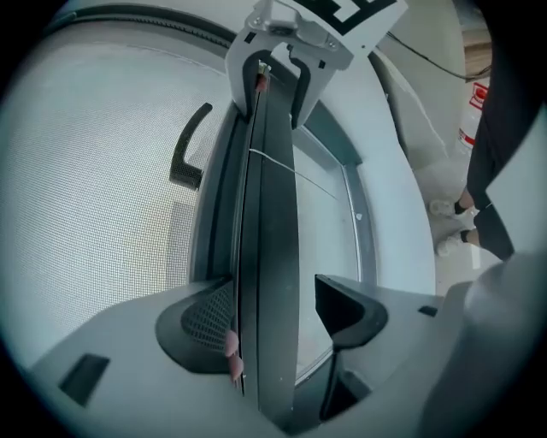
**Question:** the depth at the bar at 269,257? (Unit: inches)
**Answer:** I'd estimate 5.1 inches.

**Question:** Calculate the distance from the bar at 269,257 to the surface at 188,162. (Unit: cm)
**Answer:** Somewhere around 14.7 centimeters.

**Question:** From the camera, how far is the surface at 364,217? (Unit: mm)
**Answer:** That's 559 millimeters.

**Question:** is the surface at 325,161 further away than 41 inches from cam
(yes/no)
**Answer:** no

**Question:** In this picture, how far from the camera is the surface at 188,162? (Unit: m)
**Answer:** About 0.134 meters.

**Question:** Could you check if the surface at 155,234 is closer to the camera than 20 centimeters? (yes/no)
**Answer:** yes

